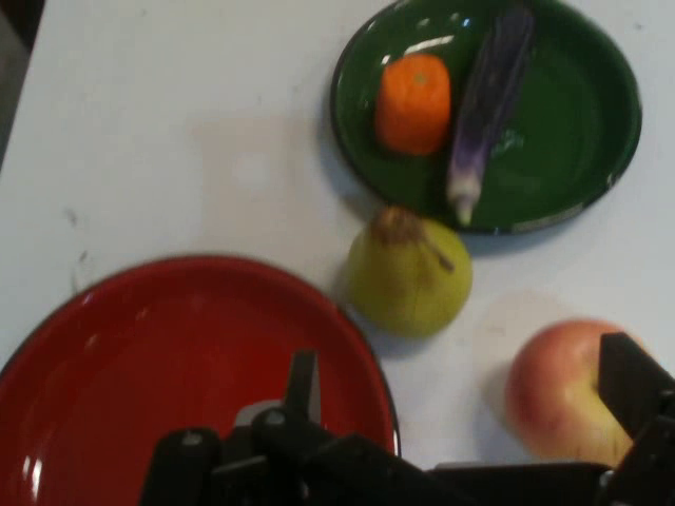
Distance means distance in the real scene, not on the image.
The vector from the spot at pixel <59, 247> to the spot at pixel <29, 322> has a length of 2.2 inches.
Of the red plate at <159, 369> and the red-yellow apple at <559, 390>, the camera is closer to the red-yellow apple.
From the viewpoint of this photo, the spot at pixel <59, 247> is 17.7 inches away.
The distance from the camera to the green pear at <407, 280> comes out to 14.0 inches.
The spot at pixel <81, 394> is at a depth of 15.7 inches.
